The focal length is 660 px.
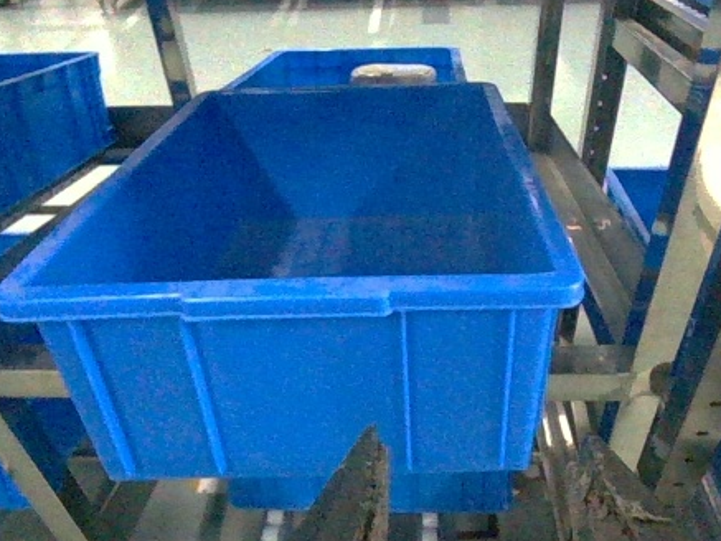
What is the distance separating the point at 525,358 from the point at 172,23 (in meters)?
0.962

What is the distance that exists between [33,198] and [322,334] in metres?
0.816

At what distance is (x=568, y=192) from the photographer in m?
0.985

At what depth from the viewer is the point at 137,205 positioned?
0.574 metres

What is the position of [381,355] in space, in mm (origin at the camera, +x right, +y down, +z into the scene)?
(14, 52, 403)

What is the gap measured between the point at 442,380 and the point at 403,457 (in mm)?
76

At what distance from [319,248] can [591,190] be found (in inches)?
15.88

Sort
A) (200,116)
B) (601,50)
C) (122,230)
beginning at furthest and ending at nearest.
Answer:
(601,50) → (200,116) → (122,230)

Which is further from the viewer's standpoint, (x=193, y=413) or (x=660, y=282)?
(x=660, y=282)

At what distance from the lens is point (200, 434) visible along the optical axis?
449 mm

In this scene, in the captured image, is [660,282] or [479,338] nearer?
[479,338]

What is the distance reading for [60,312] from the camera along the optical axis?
1.288 ft

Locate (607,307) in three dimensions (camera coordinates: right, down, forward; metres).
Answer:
(0.268, 0.040, 0.694)

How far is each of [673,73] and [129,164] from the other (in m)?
0.613

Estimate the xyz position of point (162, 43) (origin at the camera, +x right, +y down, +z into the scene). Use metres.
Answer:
(-0.329, -0.380, 1.155)

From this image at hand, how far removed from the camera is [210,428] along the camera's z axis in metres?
0.441

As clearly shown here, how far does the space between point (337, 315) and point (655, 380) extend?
1.180 ft

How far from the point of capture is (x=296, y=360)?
0.408 m

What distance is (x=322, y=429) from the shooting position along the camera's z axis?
443 millimetres

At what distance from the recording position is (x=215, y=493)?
1273 millimetres

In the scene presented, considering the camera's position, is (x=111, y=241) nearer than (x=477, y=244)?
Yes

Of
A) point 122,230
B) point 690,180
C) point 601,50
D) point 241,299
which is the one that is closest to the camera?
point 241,299

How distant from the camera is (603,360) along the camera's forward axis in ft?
1.969
